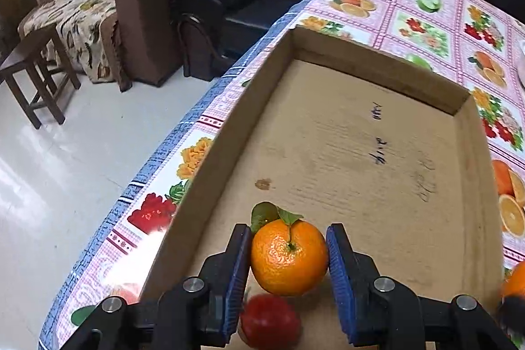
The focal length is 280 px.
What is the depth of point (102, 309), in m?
0.063
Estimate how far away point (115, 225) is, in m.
0.168
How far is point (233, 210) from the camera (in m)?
0.182
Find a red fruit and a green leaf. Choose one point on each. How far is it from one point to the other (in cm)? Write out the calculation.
Red fruit: pixel (270, 327), depth: about 11.9 cm
Green leaf: pixel (265, 213), depth: about 12.0 cm
Offset in the image plane: about 5.8 cm
Depth offset = 12.0 - 11.9 = 0.1 cm
Distance = sqrt(offset in the image plane^2 + depth offset^2) = sqrt(5.8^2 + 0.1^2) = 5.8 cm
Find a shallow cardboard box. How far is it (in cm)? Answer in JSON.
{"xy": [338, 131], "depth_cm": 23.1}
